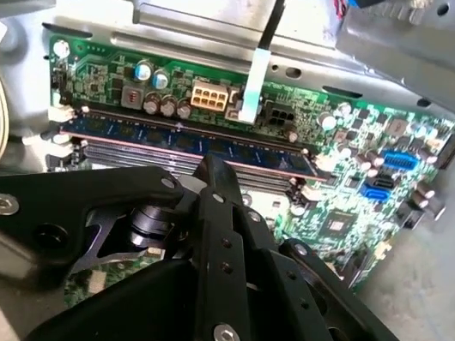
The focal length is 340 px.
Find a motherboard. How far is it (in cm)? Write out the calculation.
Location: (313, 192)
Endpoints: (69, 119), (442, 212)
Size in the image = √((442 - 69)² + (212 - 119)²) = 384 px
Actual size ≈ 23.3 cm
Distance from the camera = focal length × actual size / size in the image = 340 × 23.3 / 384 = 20.6 cm
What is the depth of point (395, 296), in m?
0.245
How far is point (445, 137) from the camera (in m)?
0.207
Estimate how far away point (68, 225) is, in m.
0.073
